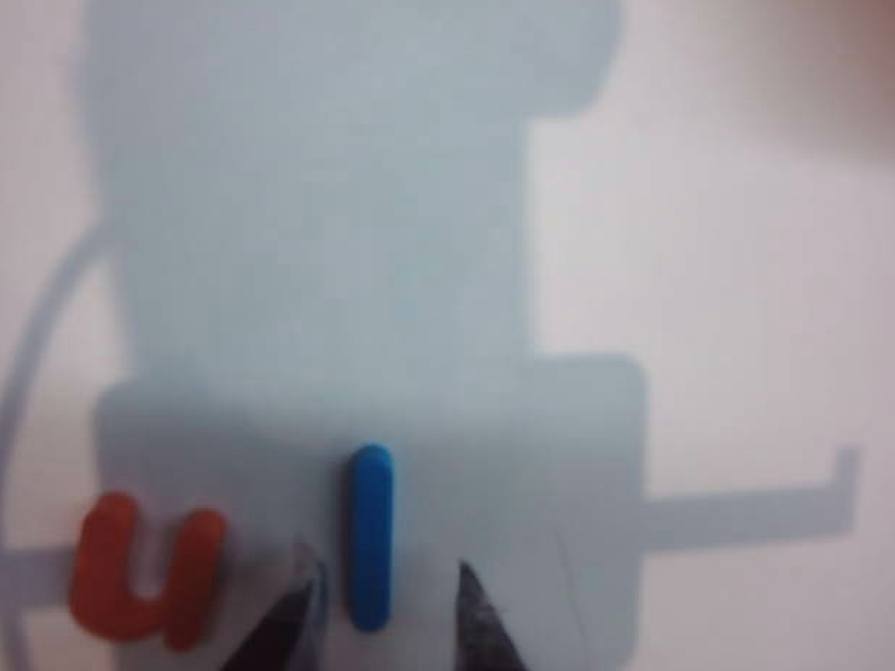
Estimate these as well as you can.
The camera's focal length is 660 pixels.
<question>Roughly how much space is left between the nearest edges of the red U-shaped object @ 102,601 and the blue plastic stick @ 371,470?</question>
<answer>2.0 centimeters</answer>
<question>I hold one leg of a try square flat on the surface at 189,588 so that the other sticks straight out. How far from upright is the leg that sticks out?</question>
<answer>11 deg</answer>
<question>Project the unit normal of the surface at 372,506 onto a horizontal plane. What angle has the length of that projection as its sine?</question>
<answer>6 deg</answer>
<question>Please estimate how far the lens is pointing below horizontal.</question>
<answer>77 deg</answer>
